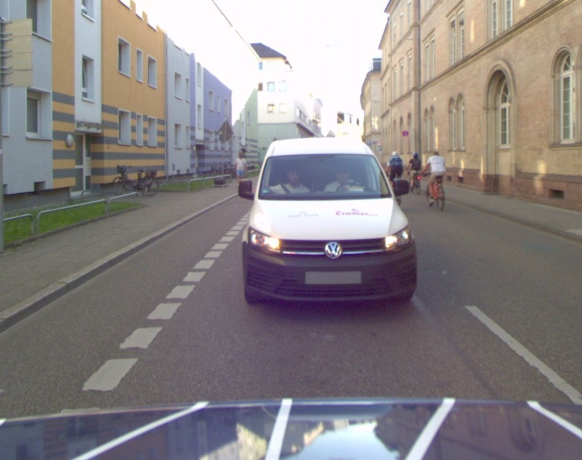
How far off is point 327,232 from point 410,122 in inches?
1194

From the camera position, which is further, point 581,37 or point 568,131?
point 568,131

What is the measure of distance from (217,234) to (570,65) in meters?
11.1

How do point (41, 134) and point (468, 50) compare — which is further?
point (468, 50)

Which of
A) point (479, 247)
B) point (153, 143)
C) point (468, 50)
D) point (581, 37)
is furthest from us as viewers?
point (153, 143)

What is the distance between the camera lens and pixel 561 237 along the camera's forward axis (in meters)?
9.92

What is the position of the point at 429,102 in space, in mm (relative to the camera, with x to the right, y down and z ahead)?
(8377, -7805, 28233)

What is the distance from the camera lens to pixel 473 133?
812 inches

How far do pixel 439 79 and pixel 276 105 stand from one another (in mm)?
41200

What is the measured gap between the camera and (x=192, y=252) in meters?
8.53

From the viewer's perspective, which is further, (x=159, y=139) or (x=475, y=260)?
(x=159, y=139)

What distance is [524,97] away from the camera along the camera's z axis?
1537 centimetres

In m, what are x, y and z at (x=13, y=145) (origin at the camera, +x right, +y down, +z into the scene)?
(-6.82, -2.11, 11.54)

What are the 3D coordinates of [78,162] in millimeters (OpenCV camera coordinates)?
(-7198, -2318, 15958)

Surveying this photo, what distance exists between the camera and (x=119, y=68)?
18.4 m

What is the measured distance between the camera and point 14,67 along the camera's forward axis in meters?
6.72

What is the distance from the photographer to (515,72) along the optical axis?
52.5 ft

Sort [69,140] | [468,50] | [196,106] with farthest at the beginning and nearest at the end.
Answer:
[196,106] → [468,50] → [69,140]

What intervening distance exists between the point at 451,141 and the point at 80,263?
20996mm

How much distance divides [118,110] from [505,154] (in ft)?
49.1

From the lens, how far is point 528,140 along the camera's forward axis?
50.6 ft

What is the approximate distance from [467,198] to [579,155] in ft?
19.3

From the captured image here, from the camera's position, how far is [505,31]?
16.9 metres
